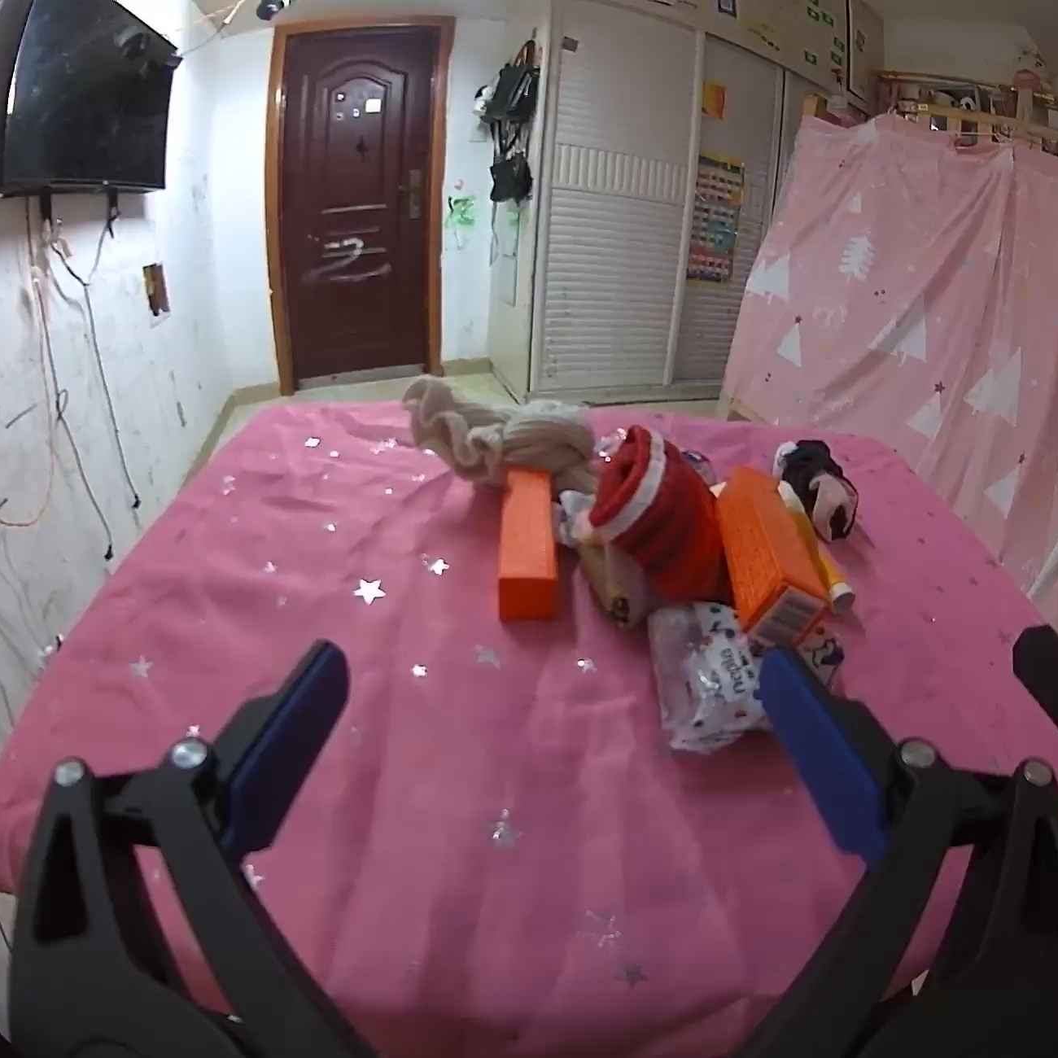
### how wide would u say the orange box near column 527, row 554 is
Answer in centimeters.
2.5 centimeters

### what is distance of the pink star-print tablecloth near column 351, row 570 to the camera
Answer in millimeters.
225 millimeters

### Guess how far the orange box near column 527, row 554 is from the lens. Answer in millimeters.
206 millimeters

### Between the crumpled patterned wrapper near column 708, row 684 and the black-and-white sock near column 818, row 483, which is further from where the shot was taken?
The black-and-white sock

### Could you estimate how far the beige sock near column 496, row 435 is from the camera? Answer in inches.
10.2 inches

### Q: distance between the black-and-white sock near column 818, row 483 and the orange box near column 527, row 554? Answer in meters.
0.181 meters

